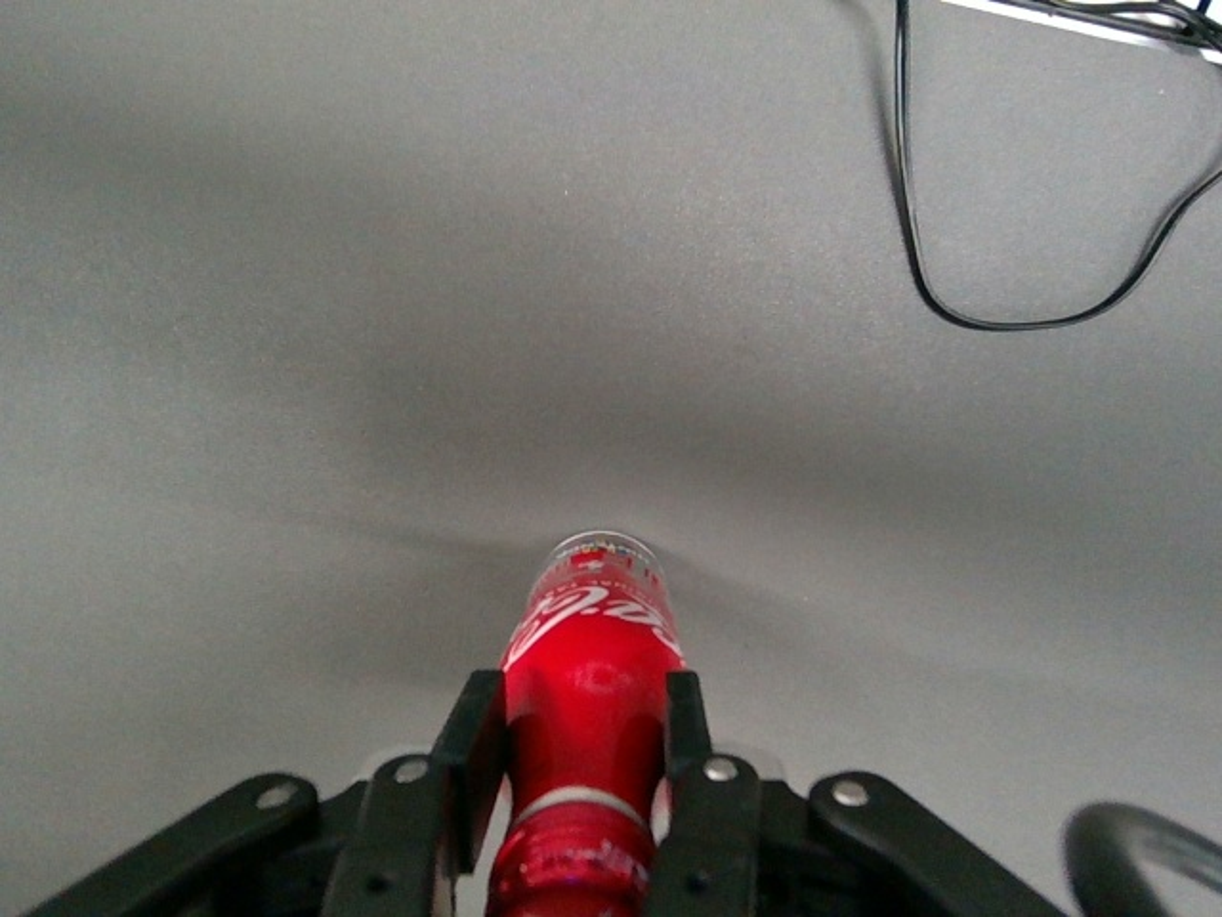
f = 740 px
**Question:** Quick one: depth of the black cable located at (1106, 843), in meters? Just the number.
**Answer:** 0.301

